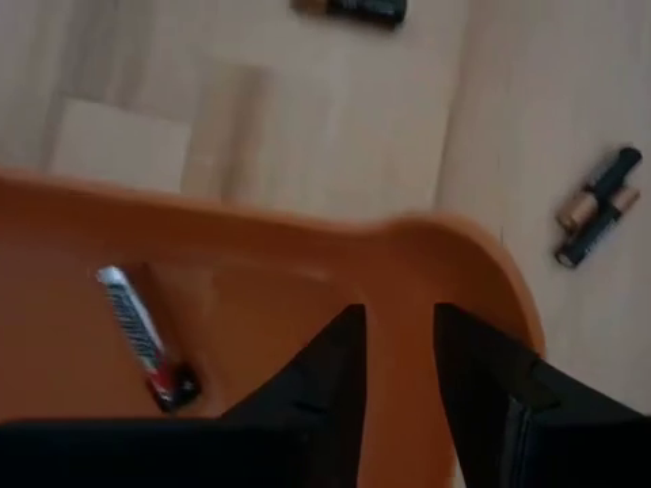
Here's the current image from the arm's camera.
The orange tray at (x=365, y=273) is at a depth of 0.15 m.
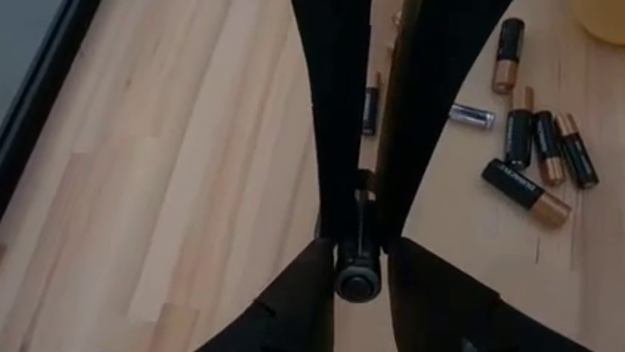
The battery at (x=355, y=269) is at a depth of 0.10 m.
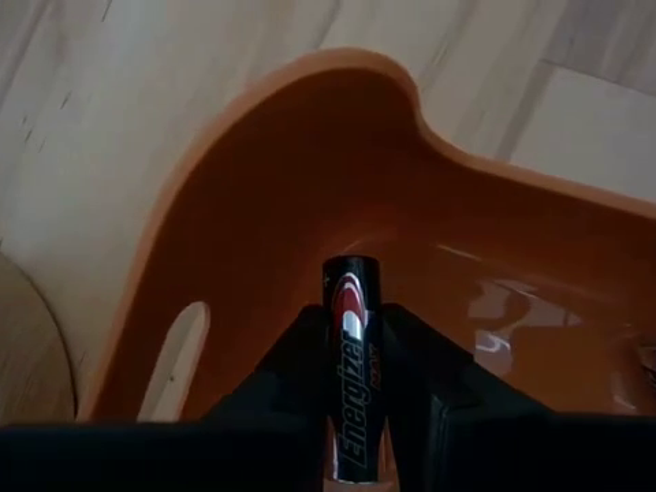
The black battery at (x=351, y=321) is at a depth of 0.10 m.
